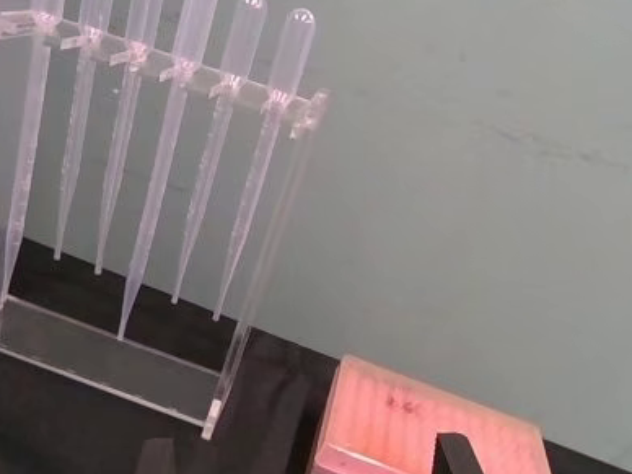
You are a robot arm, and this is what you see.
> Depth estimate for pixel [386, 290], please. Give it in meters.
Around 0.786m.
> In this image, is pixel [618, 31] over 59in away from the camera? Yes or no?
No.
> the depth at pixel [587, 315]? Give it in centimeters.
Around 76.6cm.
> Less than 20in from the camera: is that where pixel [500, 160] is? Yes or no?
No.
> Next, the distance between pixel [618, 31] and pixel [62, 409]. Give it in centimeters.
Around 60.0cm.
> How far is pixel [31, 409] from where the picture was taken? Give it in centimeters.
Around 33.0cm.
